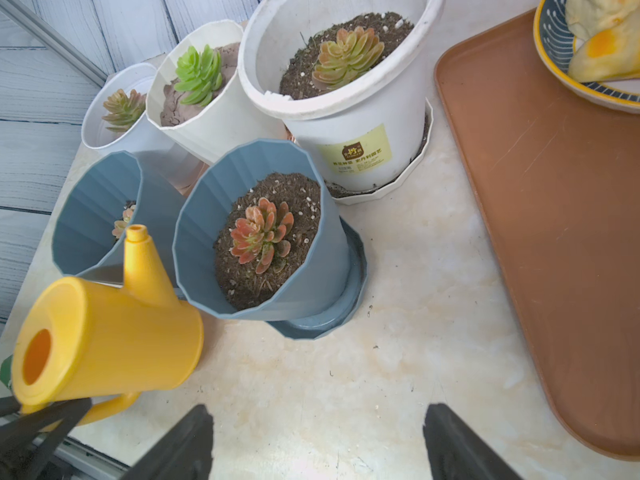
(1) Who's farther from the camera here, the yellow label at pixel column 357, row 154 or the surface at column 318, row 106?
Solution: My answer is the yellow label at pixel column 357, row 154.
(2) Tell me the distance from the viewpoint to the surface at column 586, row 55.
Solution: 23 cm.
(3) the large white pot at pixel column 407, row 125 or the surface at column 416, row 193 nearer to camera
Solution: The large white pot at pixel column 407, row 125.
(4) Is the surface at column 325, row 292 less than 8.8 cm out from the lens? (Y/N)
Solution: N.
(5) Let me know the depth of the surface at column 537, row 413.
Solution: Roughly 20 cm from the viewpoint.
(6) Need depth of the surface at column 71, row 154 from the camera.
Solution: It's about 68 cm away.
